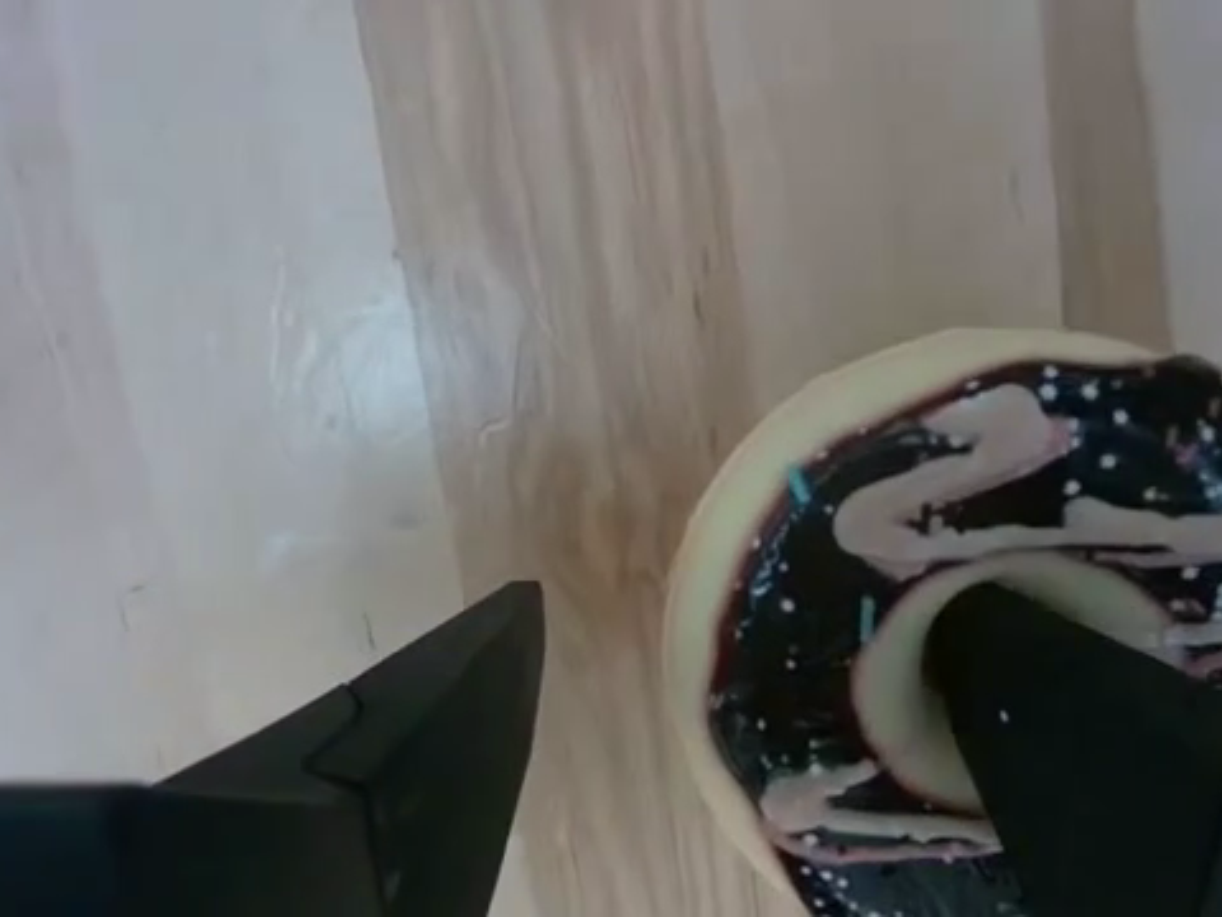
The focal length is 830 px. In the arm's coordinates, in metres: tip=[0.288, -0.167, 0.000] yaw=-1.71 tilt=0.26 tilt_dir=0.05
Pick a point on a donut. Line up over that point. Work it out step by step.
Donut: at (1055, 462)
Going straight down, the gripper lands at: (748, 610)
Offset right in the picture ≈ 0.031 m
Offset up in the picture ≈ 0.022 m
Picture right, in the arm's axes = (cos(yaw), sin(yaw)) = (cos(-1.71), sin(-1.71)) = (-0.139, -0.990)
Picture up, in the arm's axes = (-sin(yaw), cos(yaw)) = (0.990, -0.139)
Move = offset right · picture right + offset up · picture up = 0.031 · (-0.139, -0.990) + 0.022 · (0.990, -0.139) = (0.017, -0.034) m
New position = tip + move = (0.288, -0.167) + (0.017, -0.034) = (0.305, -0.201) m
Length of the move = √(0.017² + (-0.034)²) = 0.038 m
Lined up already (within 0.02 m)? 0.038 ≥ 0.02, so no
